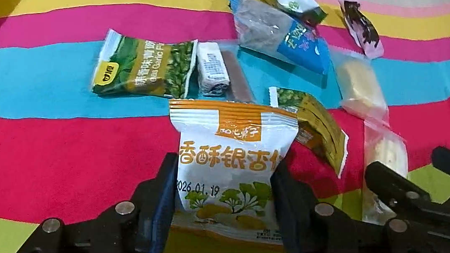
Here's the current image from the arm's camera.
Which side edge of the image is the blue pack not nearer to than the green packet at column 131, row 66, right or left? left
If the blue pack drifted to the right in the image, would it gain clearance from the green packet at column 131, row 66? yes
